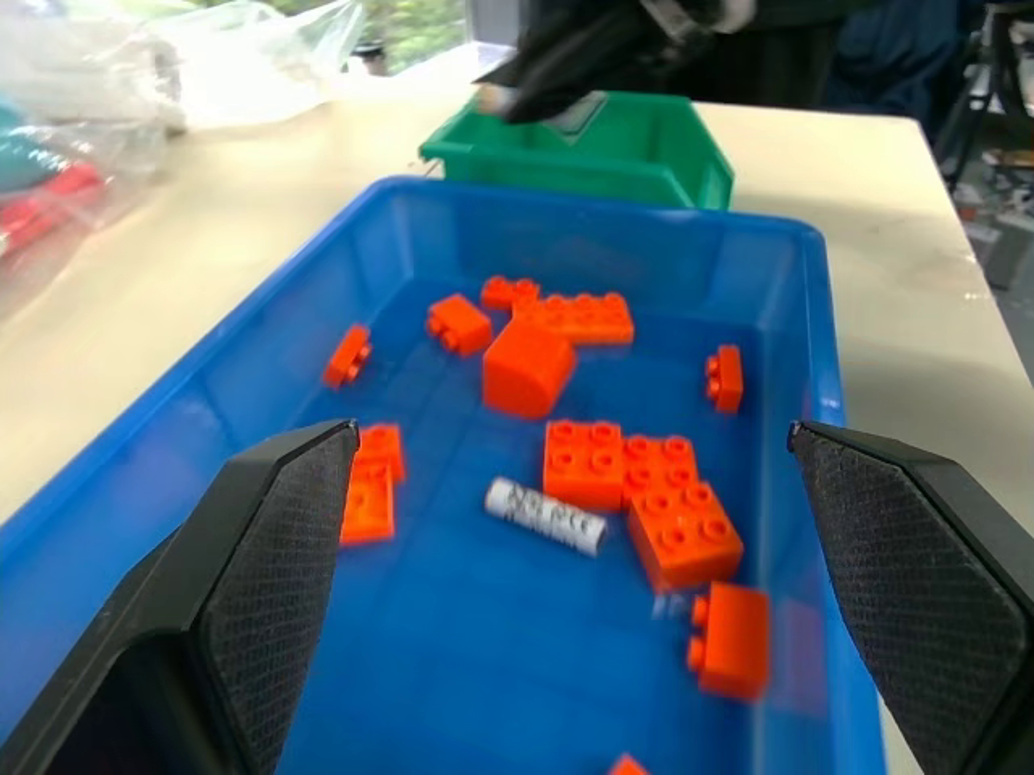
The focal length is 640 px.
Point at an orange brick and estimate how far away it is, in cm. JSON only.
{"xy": [727, 654], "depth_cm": 18.8}
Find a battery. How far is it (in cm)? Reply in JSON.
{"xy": [575, 528], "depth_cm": 22.5}
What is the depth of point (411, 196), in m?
0.34
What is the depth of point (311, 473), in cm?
8.2
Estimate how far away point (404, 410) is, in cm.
28.6
